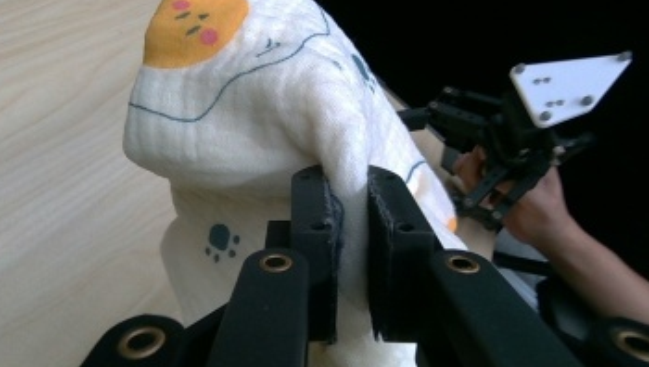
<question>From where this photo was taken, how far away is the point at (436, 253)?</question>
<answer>7.7 cm, roughly.</answer>
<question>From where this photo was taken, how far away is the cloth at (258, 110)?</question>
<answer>9.9 cm, roughly.</answer>
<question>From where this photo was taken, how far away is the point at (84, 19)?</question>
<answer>29.6 cm, roughly.</answer>
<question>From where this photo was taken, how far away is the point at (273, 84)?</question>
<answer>9.7 cm, roughly.</answer>
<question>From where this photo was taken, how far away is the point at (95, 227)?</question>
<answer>22.9 cm, roughly.</answer>
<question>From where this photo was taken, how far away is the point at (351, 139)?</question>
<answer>9.2 cm, roughly.</answer>
